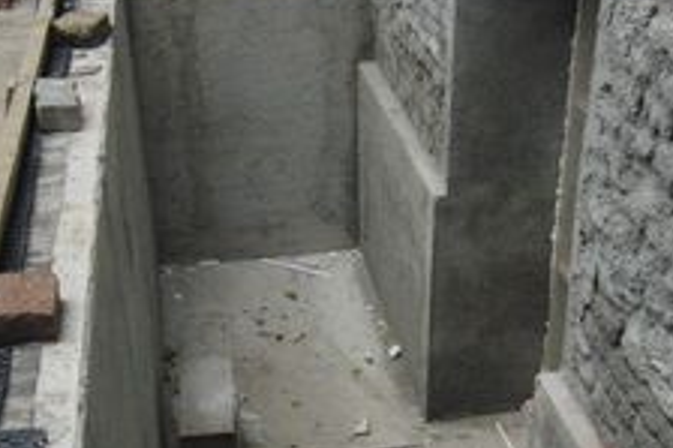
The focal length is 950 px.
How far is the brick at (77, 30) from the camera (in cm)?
306.9
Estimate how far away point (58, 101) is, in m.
2.47
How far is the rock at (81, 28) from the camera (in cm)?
306.9
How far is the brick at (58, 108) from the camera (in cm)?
250.8
